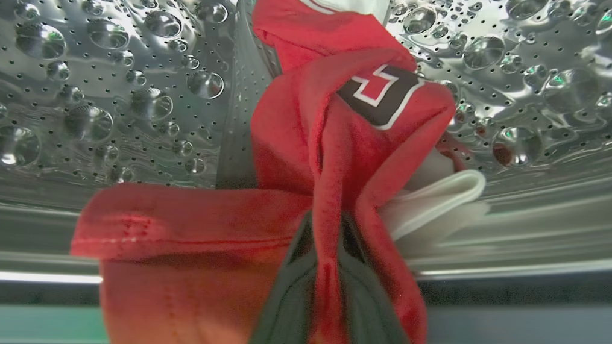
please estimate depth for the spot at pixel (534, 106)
19.2 cm.
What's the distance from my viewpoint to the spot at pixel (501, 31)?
21.4 cm.
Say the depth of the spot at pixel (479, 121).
20.8 cm.
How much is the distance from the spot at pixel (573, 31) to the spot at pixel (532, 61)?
3.0 cm.
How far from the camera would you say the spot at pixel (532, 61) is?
19.9 cm.
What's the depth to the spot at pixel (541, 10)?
20.0 cm.
